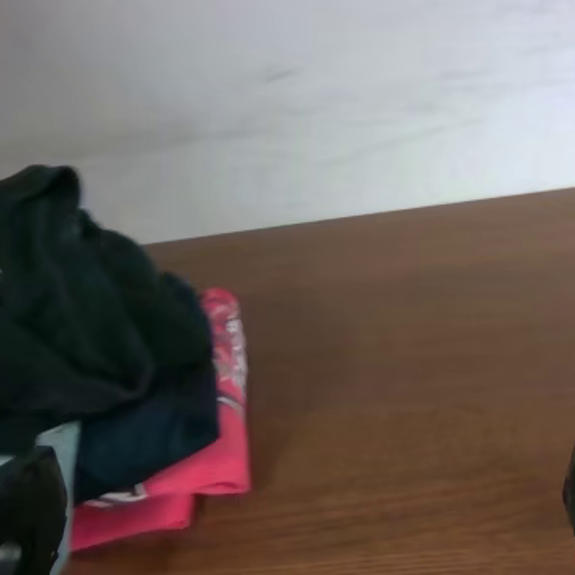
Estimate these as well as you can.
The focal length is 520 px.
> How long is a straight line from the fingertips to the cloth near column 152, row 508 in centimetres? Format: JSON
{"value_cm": 22.1}
